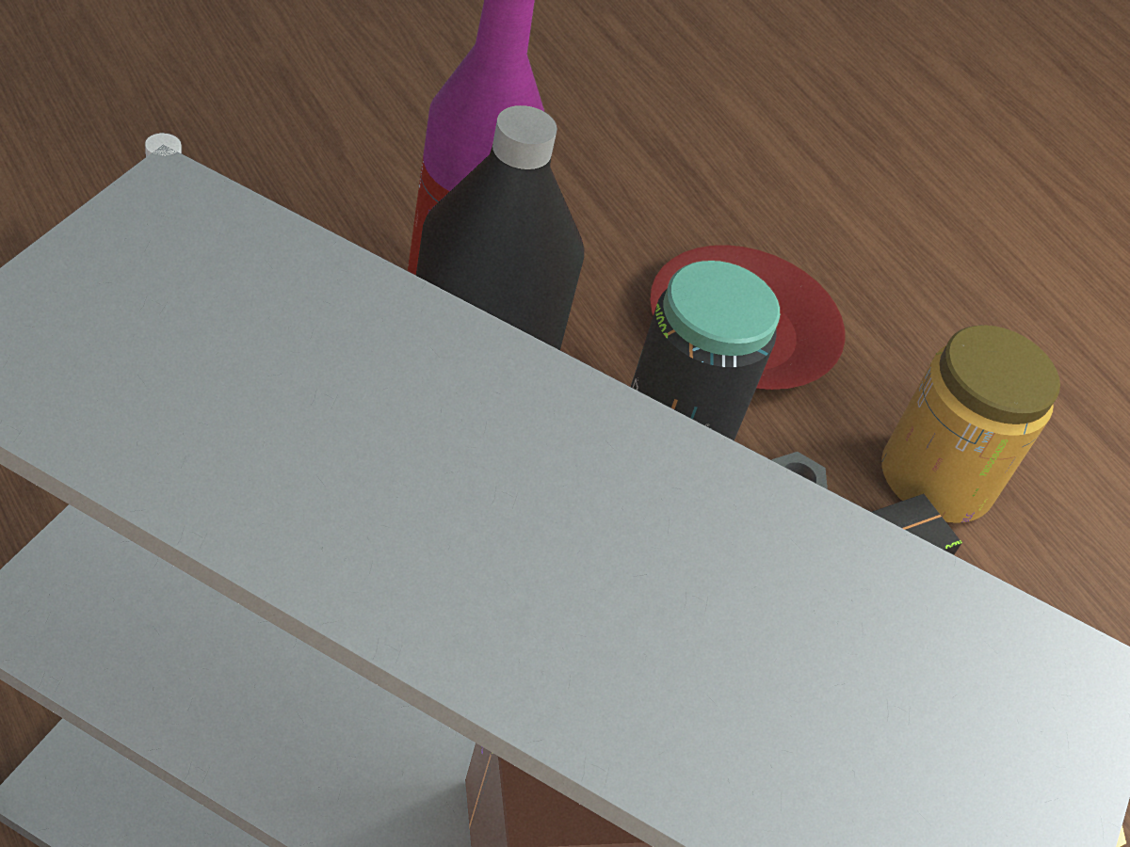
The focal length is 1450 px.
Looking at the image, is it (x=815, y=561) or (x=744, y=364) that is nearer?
(x=815, y=561)

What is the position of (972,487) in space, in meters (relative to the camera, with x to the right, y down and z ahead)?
(0.275, 0.044, 0.980)

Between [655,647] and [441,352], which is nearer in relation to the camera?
[655,647]

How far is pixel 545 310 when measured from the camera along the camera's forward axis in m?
0.766

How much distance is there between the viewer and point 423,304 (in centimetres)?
57.3

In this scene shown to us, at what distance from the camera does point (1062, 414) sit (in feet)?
3.642

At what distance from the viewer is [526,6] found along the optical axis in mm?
845

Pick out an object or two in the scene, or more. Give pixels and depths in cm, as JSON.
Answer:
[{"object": "jar", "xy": [709, 343], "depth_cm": 88.1}]

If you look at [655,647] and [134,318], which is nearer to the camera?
[655,647]

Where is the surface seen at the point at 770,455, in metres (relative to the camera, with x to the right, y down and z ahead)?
(0.146, 0.022, 1.029)

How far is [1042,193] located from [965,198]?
0.080m

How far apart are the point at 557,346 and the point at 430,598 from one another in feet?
1.127

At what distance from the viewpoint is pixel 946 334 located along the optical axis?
1.146 meters

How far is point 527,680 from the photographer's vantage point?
1.544 feet

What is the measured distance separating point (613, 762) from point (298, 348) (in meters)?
0.199

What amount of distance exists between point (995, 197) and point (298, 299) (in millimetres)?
874

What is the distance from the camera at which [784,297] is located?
44.37 inches

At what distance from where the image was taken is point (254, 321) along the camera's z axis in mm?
551
